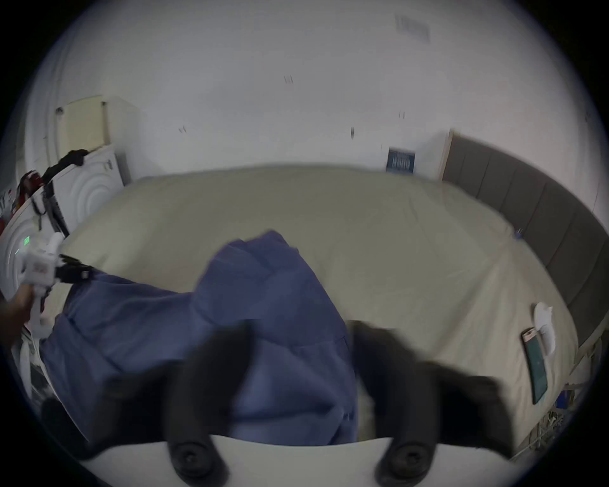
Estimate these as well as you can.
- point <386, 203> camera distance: 0.489 metres
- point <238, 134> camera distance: 0.817 metres
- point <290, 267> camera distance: 0.261 metres
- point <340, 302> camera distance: 0.233 metres
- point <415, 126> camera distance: 0.746 metres
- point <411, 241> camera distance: 0.342 metres
